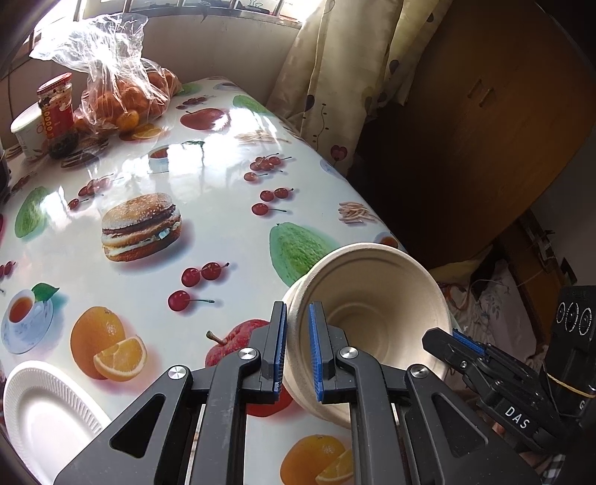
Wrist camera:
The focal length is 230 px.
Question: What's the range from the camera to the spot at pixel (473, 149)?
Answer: 0.584 meters or so.

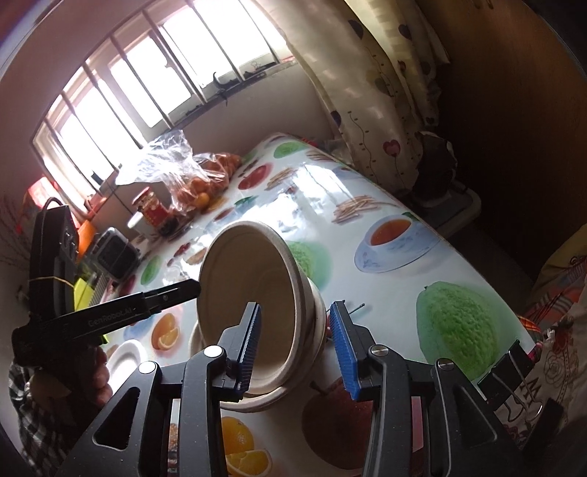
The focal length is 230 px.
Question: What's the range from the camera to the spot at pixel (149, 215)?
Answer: 0.493 meters or so.

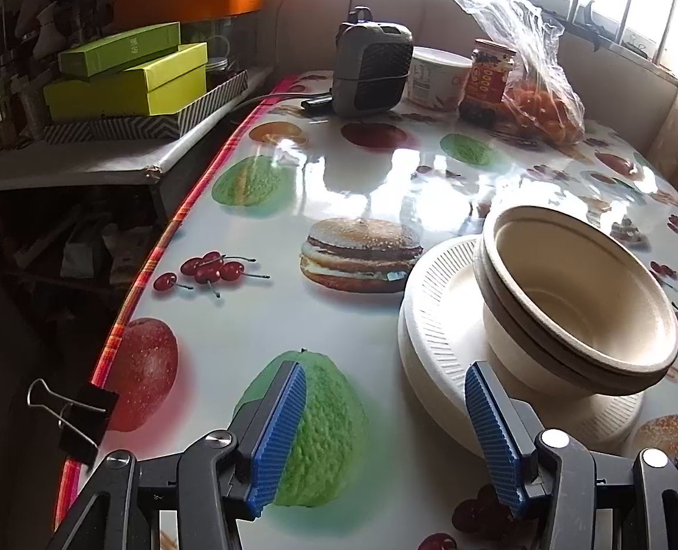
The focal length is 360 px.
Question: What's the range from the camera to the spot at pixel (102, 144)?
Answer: 0.424 meters or so.

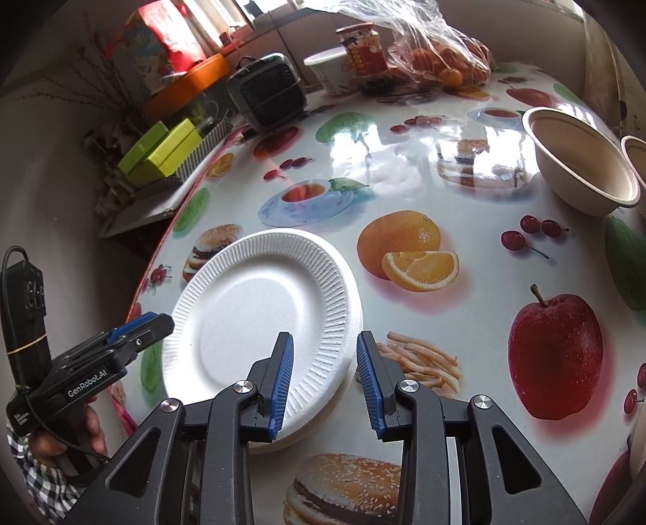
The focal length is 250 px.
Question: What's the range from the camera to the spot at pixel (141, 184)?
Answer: 0.557 meters or so.

